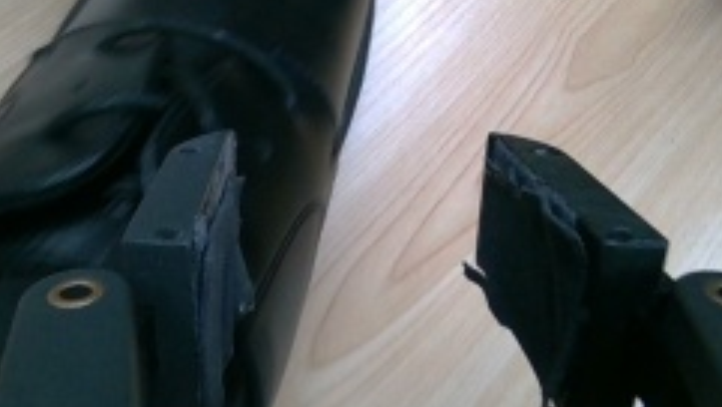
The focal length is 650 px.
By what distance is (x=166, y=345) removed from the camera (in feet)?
0.253

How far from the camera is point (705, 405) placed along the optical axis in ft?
0.217

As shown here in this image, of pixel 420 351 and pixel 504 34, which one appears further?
pixel 504 34

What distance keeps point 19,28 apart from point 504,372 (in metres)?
0.206

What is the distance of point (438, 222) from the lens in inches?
9.19

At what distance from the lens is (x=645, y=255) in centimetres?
7.6

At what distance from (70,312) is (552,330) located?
0.194 ft

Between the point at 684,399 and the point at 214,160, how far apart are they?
0.065 meters

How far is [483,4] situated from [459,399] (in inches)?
6.07

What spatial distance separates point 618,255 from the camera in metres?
0.076

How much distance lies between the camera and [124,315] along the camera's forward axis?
0.219 feet

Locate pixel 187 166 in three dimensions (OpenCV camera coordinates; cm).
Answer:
(-2.5, -0.5, 9.2)

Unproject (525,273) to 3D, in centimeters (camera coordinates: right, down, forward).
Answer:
(2.3, 1.0, 9.5)

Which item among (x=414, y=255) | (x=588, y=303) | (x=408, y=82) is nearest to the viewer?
(x=588, y=303)

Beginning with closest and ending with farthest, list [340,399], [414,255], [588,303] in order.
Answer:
[588,303] → [340,399] → [414,255]

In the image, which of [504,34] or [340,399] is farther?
[504,34]

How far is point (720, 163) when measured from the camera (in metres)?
0.271

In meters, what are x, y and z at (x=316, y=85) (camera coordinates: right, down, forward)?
(-0.014, -0.035, 0.191)

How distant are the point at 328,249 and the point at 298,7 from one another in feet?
0.263

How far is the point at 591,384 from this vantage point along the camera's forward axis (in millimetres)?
84

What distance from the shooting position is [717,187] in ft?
0.875

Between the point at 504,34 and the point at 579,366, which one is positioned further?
the point at 504,34

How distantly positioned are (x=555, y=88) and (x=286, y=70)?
127 mm
